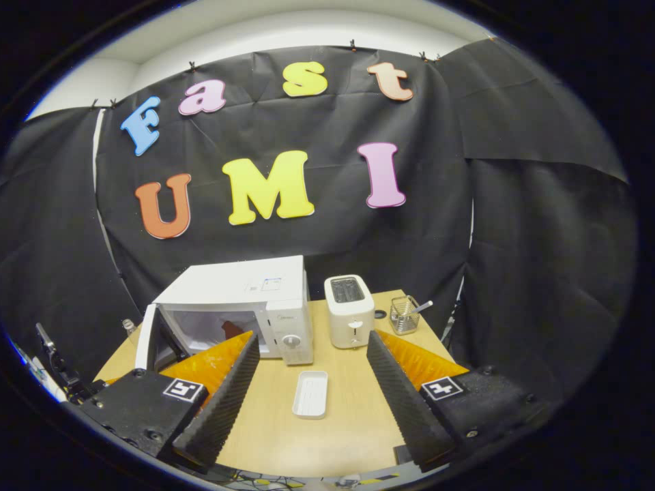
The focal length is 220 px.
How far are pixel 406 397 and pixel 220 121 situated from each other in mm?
1054

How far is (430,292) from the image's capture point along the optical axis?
1027 millimetres

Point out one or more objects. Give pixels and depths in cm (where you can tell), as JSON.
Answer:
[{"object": "white toaster", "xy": [350, 310], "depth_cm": 55.0}, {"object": "tray", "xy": [310, 393], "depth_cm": 41.2}, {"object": "small wire holder", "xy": [404, 313]}, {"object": "microwave", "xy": [248, 307], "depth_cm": 46.0}]

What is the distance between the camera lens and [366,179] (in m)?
0.84

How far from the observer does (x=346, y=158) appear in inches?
32.31

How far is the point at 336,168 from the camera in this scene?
833 millimetres

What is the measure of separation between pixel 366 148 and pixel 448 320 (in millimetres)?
1152

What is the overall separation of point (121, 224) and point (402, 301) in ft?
4.41

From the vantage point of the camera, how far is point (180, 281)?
566 mm

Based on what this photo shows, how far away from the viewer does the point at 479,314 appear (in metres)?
0.88

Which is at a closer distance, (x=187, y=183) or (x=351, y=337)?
(x=351, y=337)

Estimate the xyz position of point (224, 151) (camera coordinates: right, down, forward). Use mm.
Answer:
(-423, -454, 767)

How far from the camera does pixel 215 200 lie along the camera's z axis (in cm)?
81.5

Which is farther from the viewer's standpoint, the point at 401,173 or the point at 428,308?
the point at 428,308

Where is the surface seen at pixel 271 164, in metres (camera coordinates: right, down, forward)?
(-0.219, -0.376, 0.814)

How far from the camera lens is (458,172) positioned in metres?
0.81

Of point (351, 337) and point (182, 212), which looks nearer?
point (351, 337)

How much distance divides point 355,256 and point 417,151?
0.59m
